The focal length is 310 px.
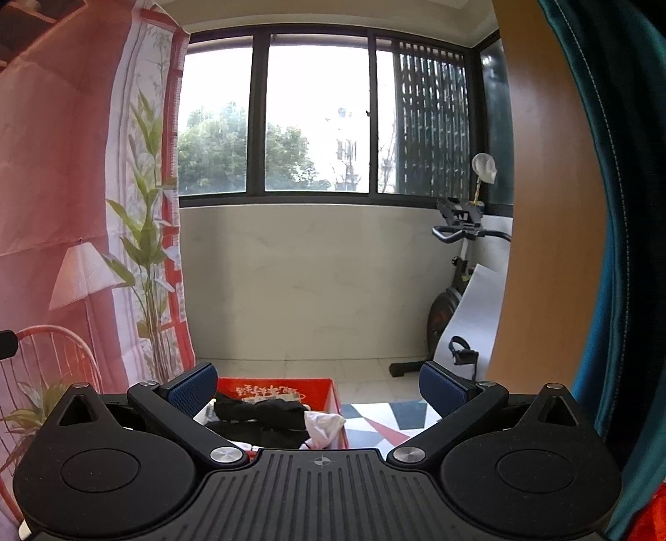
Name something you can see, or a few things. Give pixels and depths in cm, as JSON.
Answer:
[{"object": "red box", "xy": [333, 399], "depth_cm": 60.1}, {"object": "worktop", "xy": [386, 420], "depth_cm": 69.5}]

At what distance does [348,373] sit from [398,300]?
56.1 centimetres

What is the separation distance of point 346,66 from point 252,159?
0.898m

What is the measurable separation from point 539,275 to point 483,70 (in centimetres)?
198.3

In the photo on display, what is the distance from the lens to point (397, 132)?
1.810 metres

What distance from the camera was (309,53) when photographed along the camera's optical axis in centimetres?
161.4

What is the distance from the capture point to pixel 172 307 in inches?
38.89

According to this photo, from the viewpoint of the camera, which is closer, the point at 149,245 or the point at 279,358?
the point at 149,245

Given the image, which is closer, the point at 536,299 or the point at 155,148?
the point at 536,299

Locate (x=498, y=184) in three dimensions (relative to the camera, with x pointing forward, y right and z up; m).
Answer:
(1.677, 1.156, 0.678)

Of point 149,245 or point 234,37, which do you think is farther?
point 234,37

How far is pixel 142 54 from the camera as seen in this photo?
589 millimetres

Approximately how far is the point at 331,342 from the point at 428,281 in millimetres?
739

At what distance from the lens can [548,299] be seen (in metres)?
0.501

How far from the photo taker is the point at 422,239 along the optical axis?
1.837 metres

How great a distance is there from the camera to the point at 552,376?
1.520ft

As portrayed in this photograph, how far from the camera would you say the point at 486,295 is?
1309 millimetres

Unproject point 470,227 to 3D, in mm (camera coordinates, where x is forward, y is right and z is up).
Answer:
(1398, 761, 314)
